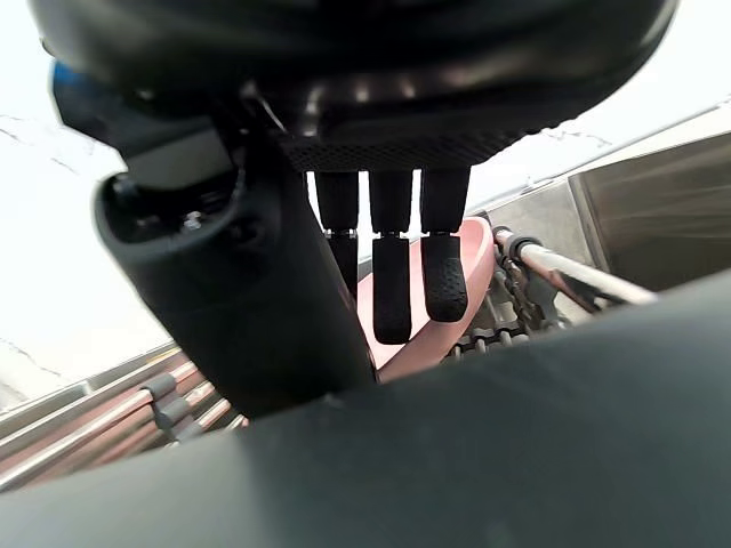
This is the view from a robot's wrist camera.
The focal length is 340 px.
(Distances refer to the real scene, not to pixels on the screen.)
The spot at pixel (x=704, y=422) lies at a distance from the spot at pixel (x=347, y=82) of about 5.6 centimetres.
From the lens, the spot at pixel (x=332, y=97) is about 5.1 centimetres away.
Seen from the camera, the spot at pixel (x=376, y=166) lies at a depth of 7.5 centimetres.
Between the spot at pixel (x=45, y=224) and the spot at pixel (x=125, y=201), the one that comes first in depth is the spot at pixel (x=125, y=201).
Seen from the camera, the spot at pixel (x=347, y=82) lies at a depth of 4.9 centimetres.
